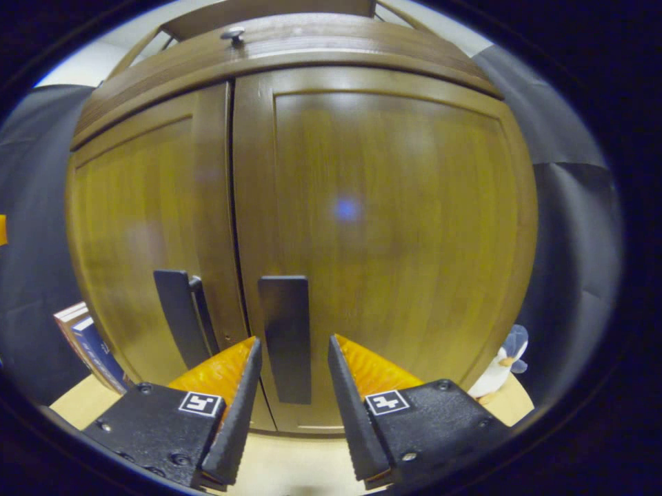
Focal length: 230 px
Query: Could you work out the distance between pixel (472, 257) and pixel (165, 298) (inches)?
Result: 10.0
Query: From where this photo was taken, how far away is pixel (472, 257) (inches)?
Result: 6.7
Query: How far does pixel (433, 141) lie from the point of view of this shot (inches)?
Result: 5.7
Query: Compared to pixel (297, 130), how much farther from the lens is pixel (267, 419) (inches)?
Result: 3.1
